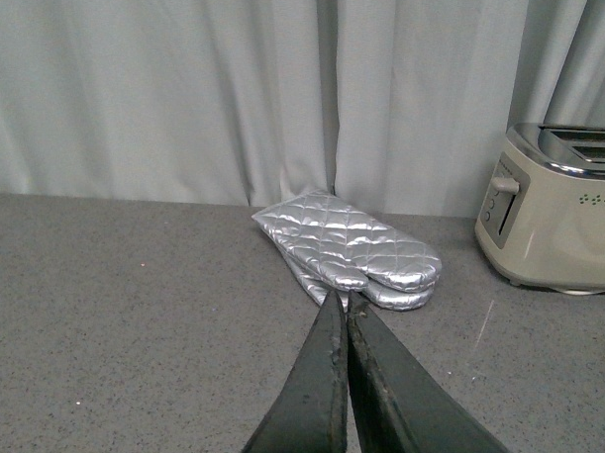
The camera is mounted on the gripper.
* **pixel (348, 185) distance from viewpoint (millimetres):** 660
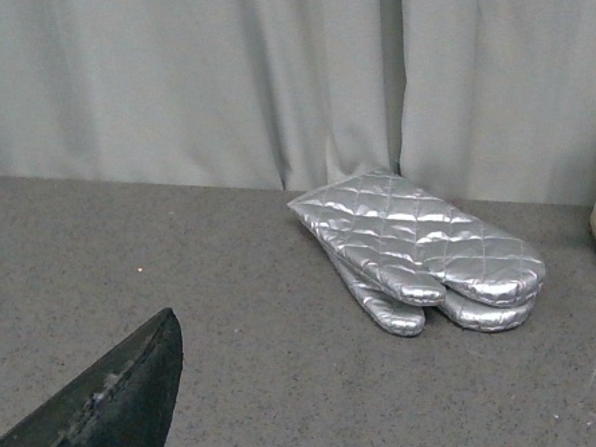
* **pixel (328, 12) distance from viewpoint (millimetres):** 567
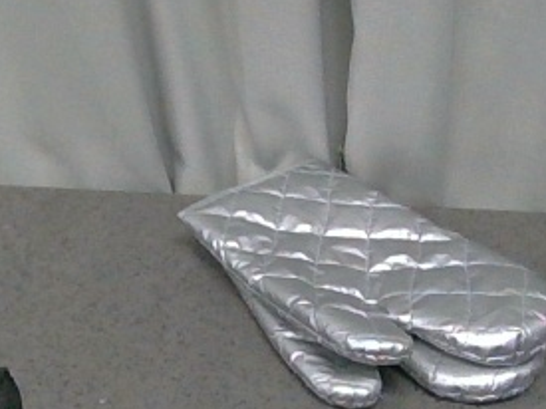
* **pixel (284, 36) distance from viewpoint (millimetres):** 620
